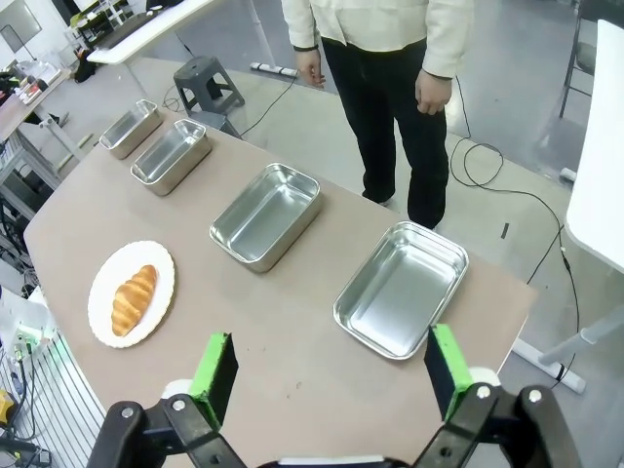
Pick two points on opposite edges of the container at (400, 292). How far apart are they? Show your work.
Real size ≈ 18.7 cm
Opposite edges: (365, 343), (435, 233)
Apparent size = sqrt((435 - 365)^2 + (343 - 233)^2) = 130 px
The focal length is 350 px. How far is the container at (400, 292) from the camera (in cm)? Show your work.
Depth = focal length * real size / apparent size = 350 * 18.7 / 130 = 50.3 cm
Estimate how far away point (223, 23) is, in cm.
338.7
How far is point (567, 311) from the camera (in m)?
1.19
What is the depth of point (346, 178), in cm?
181.2
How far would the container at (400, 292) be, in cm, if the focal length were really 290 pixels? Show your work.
Depth = focal length * real size / apparent size = 290 * 18.7 / 130 = 41.7 cm
